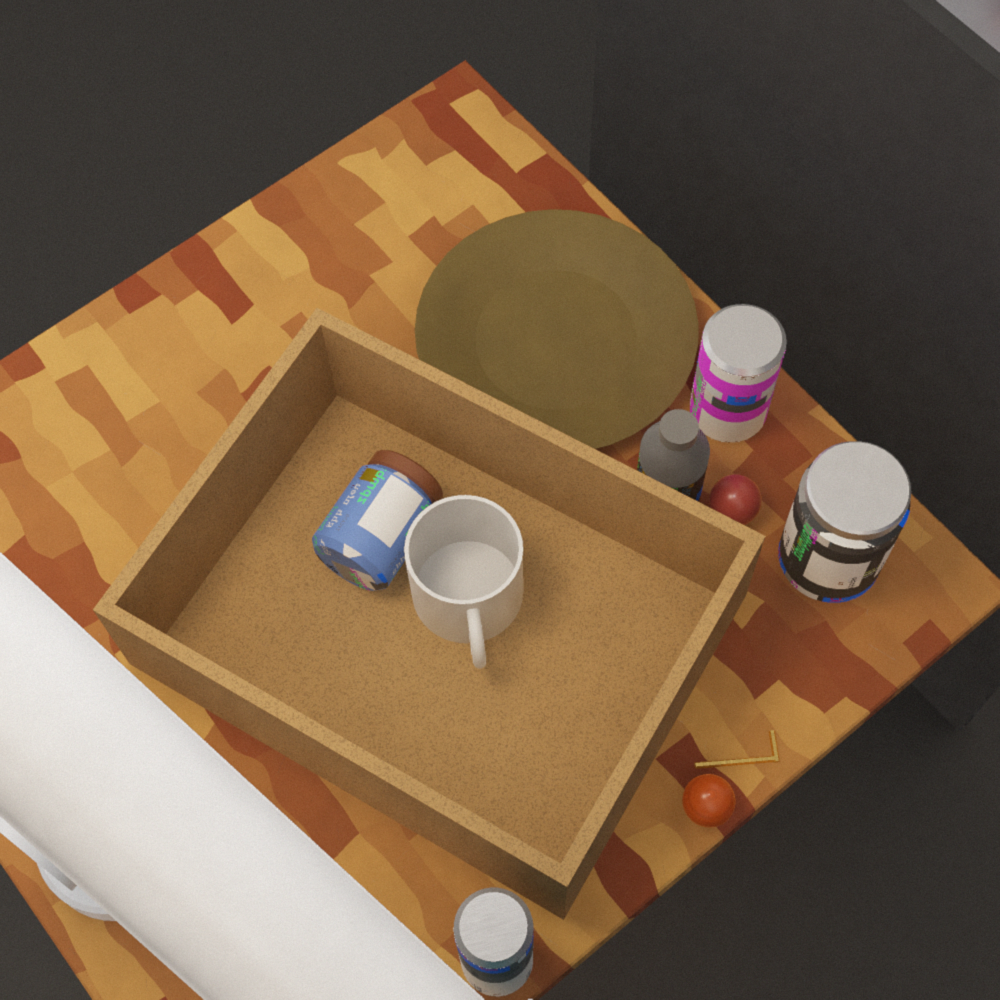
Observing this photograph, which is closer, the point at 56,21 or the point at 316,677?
the point at 316,677

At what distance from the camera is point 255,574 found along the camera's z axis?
51.65 inches

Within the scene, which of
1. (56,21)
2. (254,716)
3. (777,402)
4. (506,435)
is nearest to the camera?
(254,716)

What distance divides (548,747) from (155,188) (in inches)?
56.00

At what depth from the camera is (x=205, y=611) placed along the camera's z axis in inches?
51.13

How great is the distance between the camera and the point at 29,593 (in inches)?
22.95

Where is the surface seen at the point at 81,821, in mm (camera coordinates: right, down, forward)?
(-148, 113, 565)

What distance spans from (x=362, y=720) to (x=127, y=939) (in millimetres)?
238

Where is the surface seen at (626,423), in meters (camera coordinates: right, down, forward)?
(0.107, -0.064, 1.348)

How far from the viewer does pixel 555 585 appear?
1.303 m

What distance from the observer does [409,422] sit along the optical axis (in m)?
1.345

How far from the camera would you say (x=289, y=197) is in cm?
147.5

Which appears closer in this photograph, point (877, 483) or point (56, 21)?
point (877, 483)

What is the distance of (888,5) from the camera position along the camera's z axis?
1.274 m

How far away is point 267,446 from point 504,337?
0.791 ft

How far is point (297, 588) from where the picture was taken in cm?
130.6

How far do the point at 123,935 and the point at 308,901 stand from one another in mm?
670
